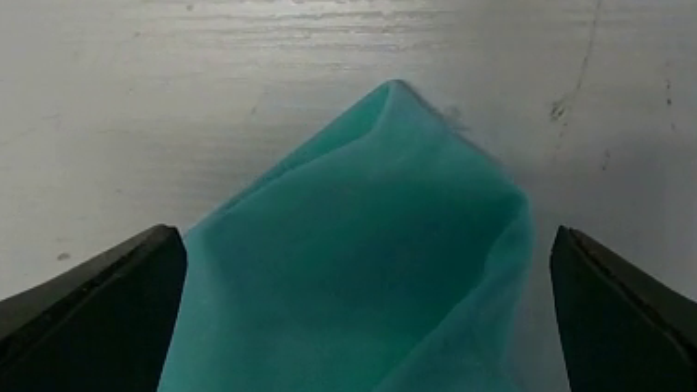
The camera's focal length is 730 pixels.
**Question:** the t-shirt located at column 359, row 357 less than 2 in from the end effector fingertips
(yes/no)
**Answer:** yes

